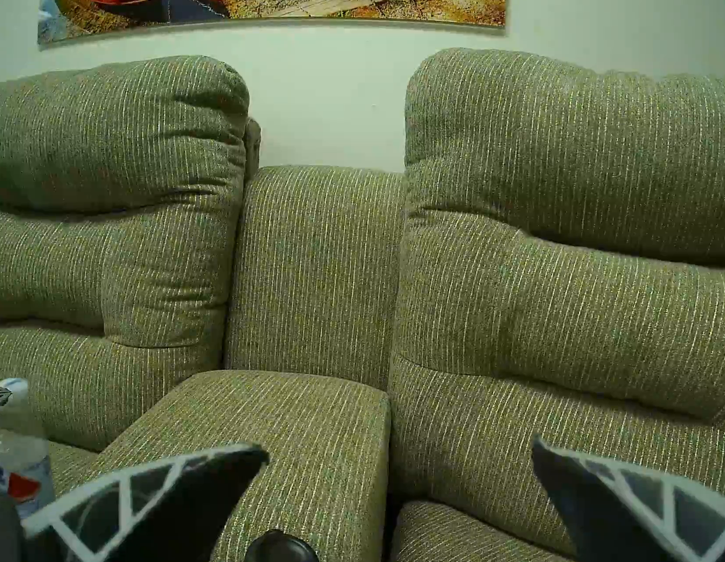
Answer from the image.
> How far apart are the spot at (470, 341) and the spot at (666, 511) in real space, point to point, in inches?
20.6 inches
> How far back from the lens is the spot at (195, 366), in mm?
688 millimeters
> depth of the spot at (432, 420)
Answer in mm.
586 millimeters
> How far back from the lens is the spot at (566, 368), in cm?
52.5 centimeters
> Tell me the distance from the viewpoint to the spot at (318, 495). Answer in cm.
38.8 centimeters
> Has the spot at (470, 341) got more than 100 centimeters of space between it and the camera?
no
